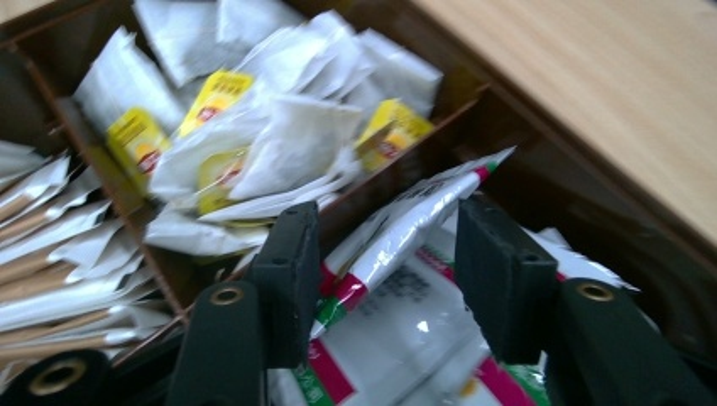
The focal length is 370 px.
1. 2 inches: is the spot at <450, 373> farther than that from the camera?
yes
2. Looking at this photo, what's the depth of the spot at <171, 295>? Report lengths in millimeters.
106 millimeters
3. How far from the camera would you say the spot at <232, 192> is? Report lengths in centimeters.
12.8 centimeters
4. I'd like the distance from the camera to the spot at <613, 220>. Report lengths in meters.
0.121 meters
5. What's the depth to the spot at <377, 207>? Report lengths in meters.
0.146 meters
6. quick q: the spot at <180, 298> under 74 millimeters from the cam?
no
